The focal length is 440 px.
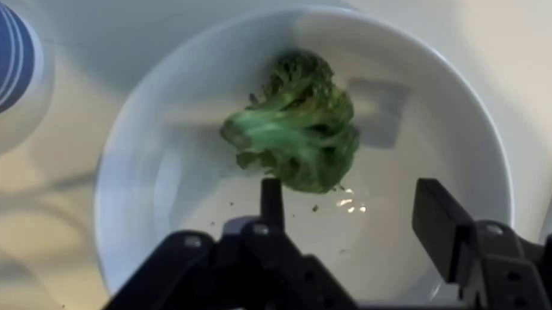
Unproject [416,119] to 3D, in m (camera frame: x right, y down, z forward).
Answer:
(0.070, -0.018, 0.222)

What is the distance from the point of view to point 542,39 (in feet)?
0.789

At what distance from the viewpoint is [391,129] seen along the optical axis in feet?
0.753

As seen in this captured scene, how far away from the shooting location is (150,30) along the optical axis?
0.233 metres

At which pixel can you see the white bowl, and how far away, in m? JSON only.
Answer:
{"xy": [470, 144], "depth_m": 0.205}

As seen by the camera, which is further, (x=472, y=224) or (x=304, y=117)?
(x=304, y=117)

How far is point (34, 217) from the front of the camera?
235 mm

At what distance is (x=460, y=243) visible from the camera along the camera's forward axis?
0.130m

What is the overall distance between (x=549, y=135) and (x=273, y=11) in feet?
0.558

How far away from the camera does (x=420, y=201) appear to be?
16.1cm

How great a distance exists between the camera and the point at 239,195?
231mm

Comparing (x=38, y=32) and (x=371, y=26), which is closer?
(x=371, y=26)

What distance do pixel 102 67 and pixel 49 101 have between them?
3.4 centimetres

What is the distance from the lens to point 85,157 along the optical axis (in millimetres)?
234

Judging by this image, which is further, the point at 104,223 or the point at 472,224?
the point at 104,223

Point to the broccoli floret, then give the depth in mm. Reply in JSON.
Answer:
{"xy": [300, 129], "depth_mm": 194}

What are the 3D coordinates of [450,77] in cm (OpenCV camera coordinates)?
(7.5, -3.3, 19.1)

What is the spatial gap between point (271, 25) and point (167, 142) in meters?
0.073

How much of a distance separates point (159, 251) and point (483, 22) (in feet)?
0.699
